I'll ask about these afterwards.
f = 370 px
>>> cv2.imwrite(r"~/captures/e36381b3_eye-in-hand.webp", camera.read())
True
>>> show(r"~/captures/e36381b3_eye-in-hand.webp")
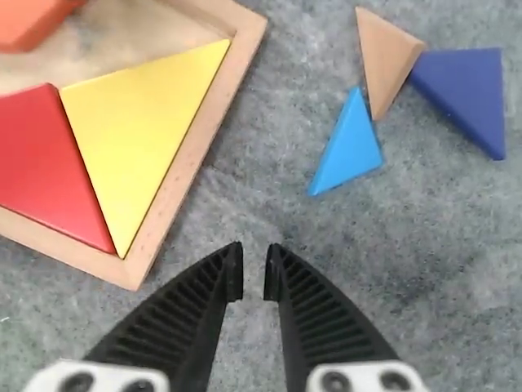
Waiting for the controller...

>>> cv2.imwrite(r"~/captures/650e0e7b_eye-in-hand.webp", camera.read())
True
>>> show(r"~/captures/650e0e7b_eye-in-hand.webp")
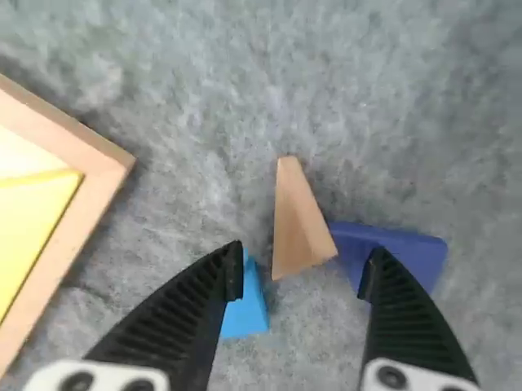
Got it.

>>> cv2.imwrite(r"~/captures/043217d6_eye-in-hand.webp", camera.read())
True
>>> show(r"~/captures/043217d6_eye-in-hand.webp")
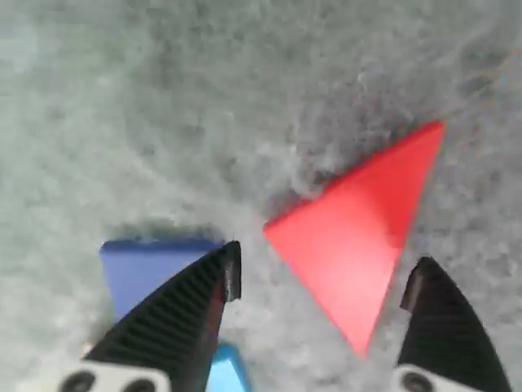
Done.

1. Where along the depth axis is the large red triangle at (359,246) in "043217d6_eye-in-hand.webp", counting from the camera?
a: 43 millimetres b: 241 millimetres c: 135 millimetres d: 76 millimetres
c: 135 millimetres
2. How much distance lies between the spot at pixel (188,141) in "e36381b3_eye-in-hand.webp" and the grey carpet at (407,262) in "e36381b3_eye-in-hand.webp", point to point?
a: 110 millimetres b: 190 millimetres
a: 110 millimetres
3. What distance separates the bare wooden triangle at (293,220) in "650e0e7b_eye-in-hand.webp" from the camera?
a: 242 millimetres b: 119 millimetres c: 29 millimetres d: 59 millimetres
b: 119 millimetres
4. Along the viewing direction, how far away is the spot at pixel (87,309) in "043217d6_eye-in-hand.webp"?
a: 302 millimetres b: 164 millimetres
b: 164 millimetres
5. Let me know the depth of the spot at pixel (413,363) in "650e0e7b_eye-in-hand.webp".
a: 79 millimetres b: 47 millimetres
a: 79 millimetres
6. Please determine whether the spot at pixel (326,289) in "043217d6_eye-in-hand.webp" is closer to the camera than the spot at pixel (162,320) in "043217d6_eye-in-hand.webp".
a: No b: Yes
a: No
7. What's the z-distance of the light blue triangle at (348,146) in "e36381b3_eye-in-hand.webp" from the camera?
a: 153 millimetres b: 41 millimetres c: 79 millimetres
a: 153 millimetres
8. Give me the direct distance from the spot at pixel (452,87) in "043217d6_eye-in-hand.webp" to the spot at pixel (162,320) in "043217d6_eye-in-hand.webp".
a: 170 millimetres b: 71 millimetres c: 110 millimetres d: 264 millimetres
c: 110 millimetres
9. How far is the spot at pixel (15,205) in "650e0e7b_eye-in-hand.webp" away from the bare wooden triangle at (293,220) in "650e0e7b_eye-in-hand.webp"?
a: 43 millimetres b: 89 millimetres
b: 89 millimetres
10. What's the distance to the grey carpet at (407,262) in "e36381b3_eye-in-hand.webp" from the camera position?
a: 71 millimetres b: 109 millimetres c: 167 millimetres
c: 167 millimetres
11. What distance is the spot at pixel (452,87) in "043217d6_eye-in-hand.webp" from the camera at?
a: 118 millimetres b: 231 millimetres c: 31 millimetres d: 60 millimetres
a: 118 millimetres
